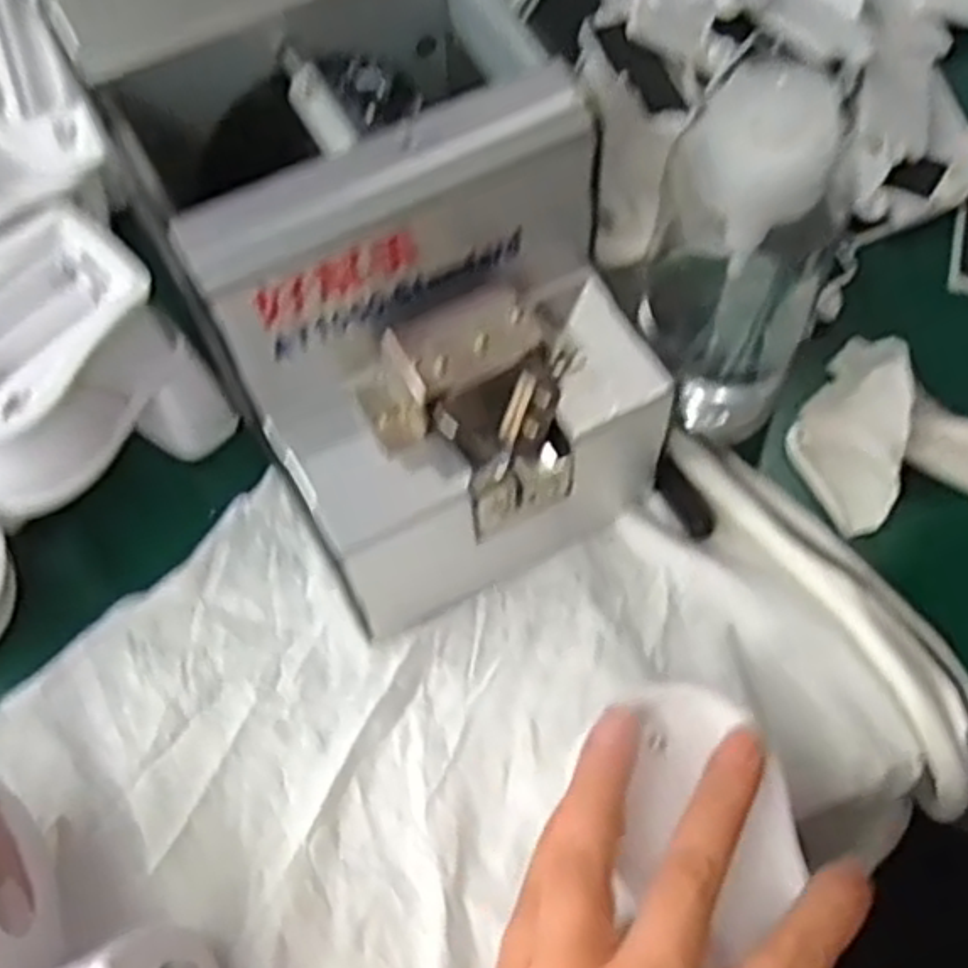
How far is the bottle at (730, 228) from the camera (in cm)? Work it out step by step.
Opposite edges: (780, 57), (713, 443)
Real span ≈ 13.5 cm
Span in pixels = √((780 − 713)² + (443 − 57)²) = 392 px
Focal length ≈ 1030 px
Depth = focal length × real span ÷ span in pixels = 1030 × 13.5 ÷ 392 = 35.5 cm
